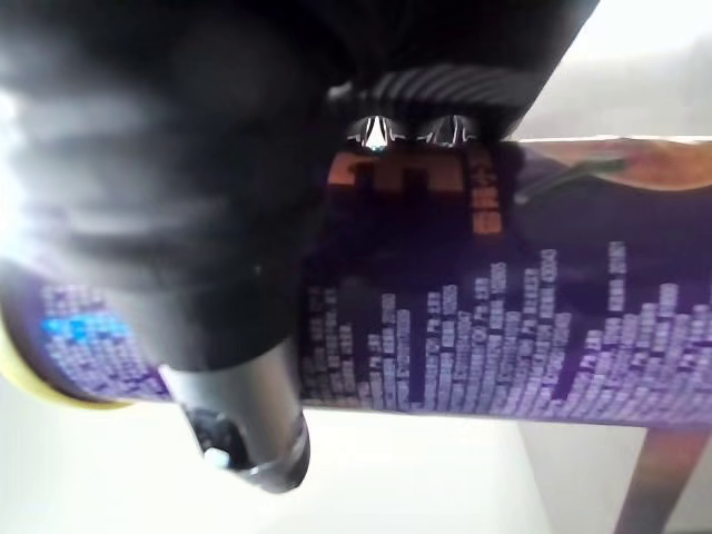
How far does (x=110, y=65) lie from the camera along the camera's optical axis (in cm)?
3.8

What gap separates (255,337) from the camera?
0.209ft

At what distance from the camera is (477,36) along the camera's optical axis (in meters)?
0.064

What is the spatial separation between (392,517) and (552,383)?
1.808 feet

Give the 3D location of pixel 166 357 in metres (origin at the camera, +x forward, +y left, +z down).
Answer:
(0.063, 0.034, 0.015)

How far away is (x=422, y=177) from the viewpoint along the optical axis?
0.262 ft

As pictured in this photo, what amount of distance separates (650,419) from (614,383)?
0.020 meters

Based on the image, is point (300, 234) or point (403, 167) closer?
point (300, 234)

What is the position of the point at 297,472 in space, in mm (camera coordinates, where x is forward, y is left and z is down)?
(84, 12, 48)

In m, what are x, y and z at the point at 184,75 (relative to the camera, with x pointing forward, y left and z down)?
(0.039, 0.019, -0.024)

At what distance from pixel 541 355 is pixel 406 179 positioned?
0.051 m

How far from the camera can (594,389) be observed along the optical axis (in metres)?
0.079

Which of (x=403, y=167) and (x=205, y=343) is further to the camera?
(x=403, y=167)

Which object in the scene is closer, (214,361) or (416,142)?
(214,361)

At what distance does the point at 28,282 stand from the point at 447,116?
0.366 ft

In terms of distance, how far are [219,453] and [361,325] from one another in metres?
0.043

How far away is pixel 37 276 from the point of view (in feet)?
0.259

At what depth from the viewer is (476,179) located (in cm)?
7.9

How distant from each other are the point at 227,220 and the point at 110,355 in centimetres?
6.2

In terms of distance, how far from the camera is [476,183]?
7.8 cm

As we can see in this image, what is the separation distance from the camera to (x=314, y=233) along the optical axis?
6.4cm
